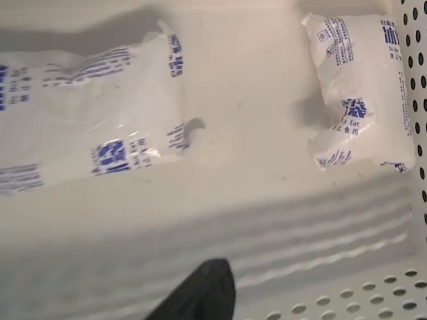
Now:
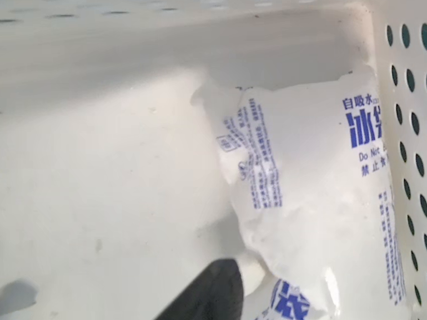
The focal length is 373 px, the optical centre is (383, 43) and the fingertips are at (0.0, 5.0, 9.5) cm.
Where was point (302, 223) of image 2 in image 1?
[363, 68]
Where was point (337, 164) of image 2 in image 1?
[378, 47]
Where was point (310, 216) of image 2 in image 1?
[367, 65]
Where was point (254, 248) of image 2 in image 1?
[334, 96]
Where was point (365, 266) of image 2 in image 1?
[393, 101]
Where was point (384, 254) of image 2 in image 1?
[401, 104]
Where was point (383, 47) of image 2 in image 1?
[398, 7]
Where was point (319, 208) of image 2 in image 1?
[371, 63]
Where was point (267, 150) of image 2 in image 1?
[346, 34]
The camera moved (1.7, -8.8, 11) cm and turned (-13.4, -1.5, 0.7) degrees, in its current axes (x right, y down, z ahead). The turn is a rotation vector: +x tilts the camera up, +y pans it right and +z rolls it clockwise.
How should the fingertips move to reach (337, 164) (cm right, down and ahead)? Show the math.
Match in image 1: (378, 47)
Lens distortion: small
Without the rotation = (378, 47) rotated by (13.4, 1.5, -0.7) degrees = (387, -42)
Disparity in y = -42 - 164 = -206 px
Pixels from centre = -42 - 43 = -85 px
Depth = (focal length * move down - pixels from centre * move ahead) / disparity = (373 * (-8.8) - (-85) * 11) / (-206) = (-3282.4 - (-935)) / (-206) = -2347.4 / (-206) = 11.4 cm
Right of the camera: about -1.4 cm
Down from the camera: about 3.4 cm
Offset = (right, down, depth) - fingertips = (-1.4, 3.4, 11.4) - (0.0, 5.0, 9.5) = (-1.4, -1.6, 1.9) cm
If I closed now, would that point be between the fingertips? no
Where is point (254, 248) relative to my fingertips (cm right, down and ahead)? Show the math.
Match in image 1: (334, 96)
Lens distortion: small
Without the rotation = (334, 96) rotated by (13.4, 1.5, -0.7) degrees = (344, 9)
Disparity in y = 9 - 248 = -239 px
Pixels from centre = 9 - 43 = -34 px
Depth = (focal length * move down - pixels from centre * move ahead) / disparity = (373 * (-8.8) - (-34) * 11) / (-239) = (-3282.4 - (-374)) / (-239) = -2908.4 / (-239) = 12.2 cm
Right of the camera: about -4.2 cm
Down from the camera: about 6.2 cm
Offset = (right, down, depth) - fingertips = (-4.2, 6.2, 12.2) - (0.0, 5.0, 9.5) = (-4.2, 1.2, 2.7) cm
If I closed now, would that point be between the fingertips? no
